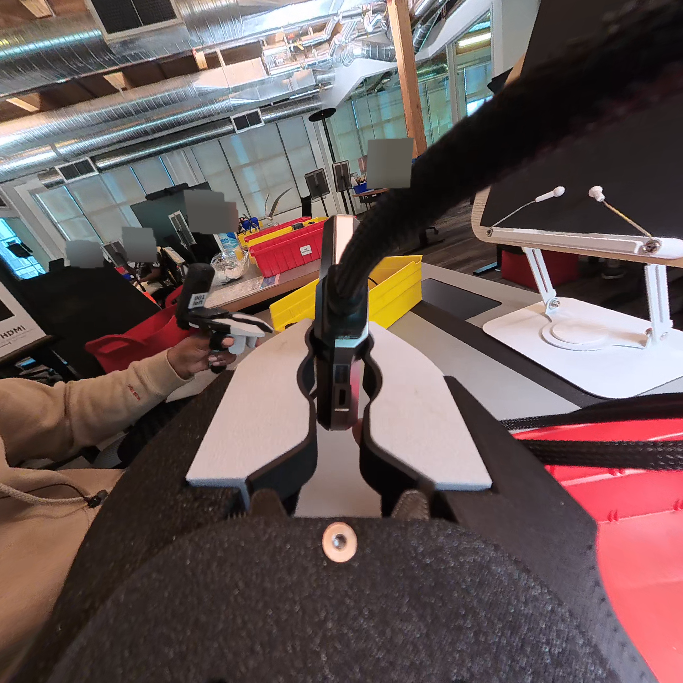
[request] How far back from the lens is the spot at pixel <89, 10>, in cm?
[reply] 236.6 centimeters.
[request] What's the straight distance from the spot at pixel <213, 385> over to the spot at pixel <194, 42>, in cm?
[reply] 427.6 centimeters.
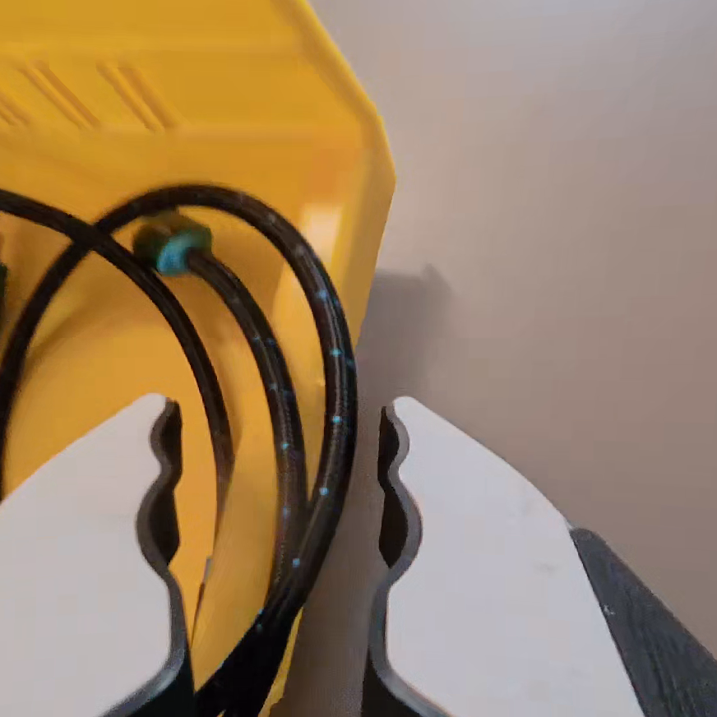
[request] How far back from the lens is the spot at pixel <22, 178>, in cm?
[reply] 21.7 centimeters.
[request] What's the straight distance from the spot at pixel <492, 316> over to the spot at pixel <532, 220>, in cm?
[reply] 3.0 centimeters.
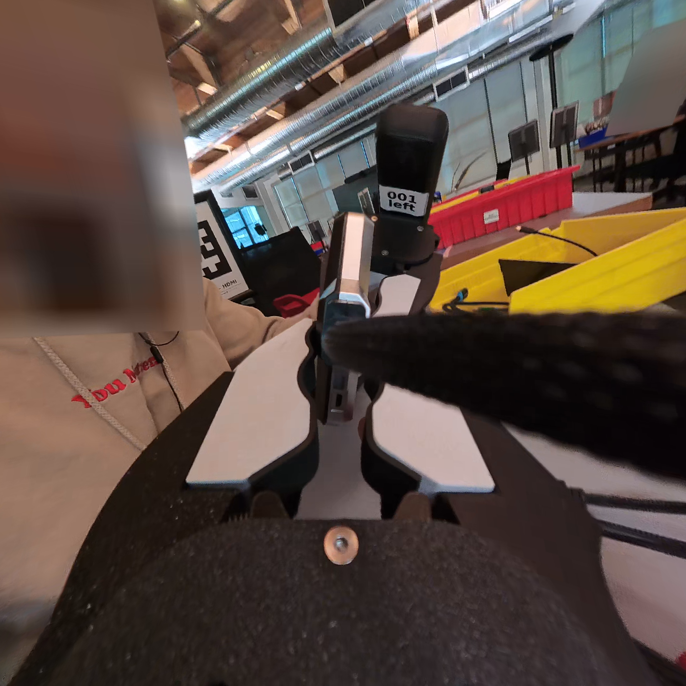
[request] How far back from the lens is the spot at pixel <136, 394>, in cm?
[reply] 32.1 centimeters.
[request] What's the straight distance from the spot at pixel <440, 607> over to the spot at pixel <670, 139>, in cm?
[reply] 437.1 centimeters.
